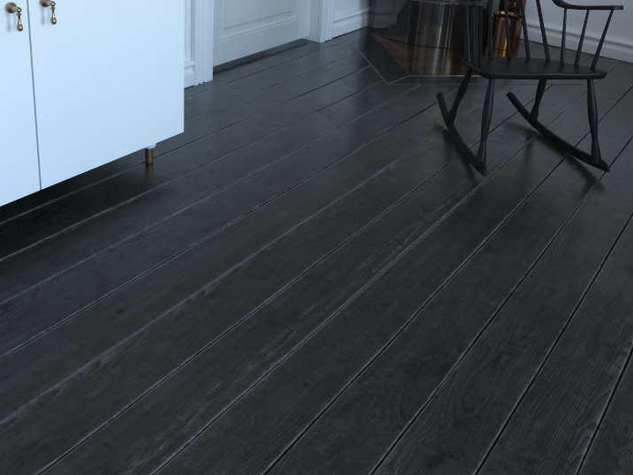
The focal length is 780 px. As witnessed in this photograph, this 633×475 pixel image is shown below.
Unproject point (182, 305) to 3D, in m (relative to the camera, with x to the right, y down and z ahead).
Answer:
(-0.35, 0.17, 2.09)

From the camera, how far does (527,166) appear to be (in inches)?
118

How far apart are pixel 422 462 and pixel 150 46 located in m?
1.55

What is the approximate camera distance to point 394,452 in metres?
1.69

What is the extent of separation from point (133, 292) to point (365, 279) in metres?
0.63

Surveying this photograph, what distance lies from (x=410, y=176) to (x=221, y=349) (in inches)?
46.4

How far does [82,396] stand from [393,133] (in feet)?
5.94

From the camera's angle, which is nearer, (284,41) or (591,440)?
(591,440)

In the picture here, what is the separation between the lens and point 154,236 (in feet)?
7.82

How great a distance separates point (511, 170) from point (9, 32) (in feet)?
6.00

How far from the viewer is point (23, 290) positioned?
2.11m

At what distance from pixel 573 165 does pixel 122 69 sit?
5.76ft

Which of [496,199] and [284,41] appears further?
[284,41]

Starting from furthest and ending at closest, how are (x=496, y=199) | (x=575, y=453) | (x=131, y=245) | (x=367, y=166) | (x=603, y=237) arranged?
(x=367, y=166)
(x=496, y=199)
(x=603, y=237)
(x=131, y=245)
(x=575, y=453)

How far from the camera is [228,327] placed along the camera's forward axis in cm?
202

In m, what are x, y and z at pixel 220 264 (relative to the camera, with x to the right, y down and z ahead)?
(-0.27, 0.07, 2.27)

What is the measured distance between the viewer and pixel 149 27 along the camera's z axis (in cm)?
246

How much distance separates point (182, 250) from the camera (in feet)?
7.62

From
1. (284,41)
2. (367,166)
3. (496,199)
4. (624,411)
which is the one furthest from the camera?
(284,41)

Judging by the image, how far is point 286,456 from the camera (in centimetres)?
167

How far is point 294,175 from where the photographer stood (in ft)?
9.19

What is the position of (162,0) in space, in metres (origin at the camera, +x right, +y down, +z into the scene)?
(-0.50, -0.76, 2.46)

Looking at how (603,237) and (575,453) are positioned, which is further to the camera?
(603,237)
